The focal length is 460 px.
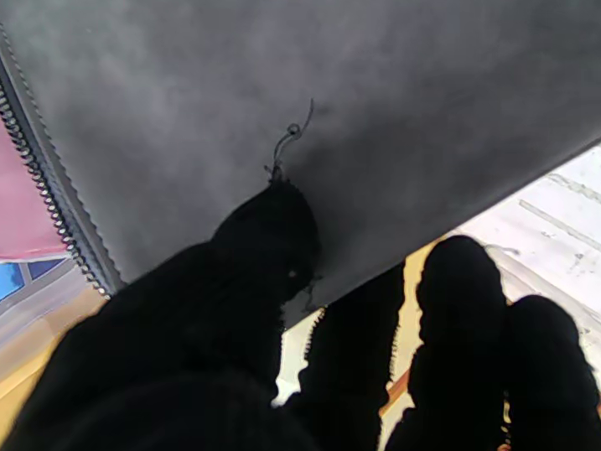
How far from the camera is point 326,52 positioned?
14.5 centimetres

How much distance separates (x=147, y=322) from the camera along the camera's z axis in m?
0.07

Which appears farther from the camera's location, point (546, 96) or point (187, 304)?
point (546, 96)

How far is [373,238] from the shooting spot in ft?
0.42

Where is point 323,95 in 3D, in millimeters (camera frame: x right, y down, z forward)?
(7, -39, 143)

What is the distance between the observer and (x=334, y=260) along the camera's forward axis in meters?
0.13

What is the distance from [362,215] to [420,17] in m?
0.06

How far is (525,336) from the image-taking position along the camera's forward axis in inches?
4.46

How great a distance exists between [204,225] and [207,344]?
0.08 metres

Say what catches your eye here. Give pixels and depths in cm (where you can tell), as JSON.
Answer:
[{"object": "pouch", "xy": [353, 95], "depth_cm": 14.0}, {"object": "zipper teeth", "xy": [33, 164]}]

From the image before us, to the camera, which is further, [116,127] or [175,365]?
[116,127]

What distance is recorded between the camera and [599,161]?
24.5cm

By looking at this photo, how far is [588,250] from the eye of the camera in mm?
311

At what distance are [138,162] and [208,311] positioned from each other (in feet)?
0.31

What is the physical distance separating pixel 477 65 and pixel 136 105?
107 mm

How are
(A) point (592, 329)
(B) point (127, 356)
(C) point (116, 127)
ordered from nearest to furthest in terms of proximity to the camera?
(B) point (127, 356)
(C) point (116, 127)
(A) point (592, 329)

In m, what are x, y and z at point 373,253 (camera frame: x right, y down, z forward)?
(0.020, 0.008, 0.129)

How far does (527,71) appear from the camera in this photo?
0.13m
